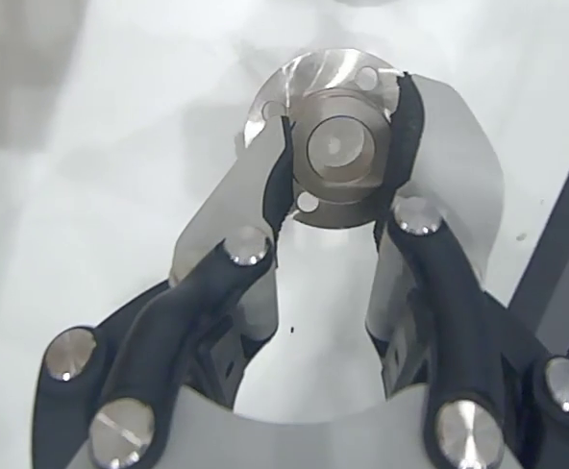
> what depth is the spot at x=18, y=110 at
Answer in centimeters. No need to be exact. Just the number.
17
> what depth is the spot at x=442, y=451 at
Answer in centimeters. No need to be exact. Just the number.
6
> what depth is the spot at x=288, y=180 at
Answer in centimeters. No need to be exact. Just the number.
11
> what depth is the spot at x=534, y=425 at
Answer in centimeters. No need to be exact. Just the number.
7
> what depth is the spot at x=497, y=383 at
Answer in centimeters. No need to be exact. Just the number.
7
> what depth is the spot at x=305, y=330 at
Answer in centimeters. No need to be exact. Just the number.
19
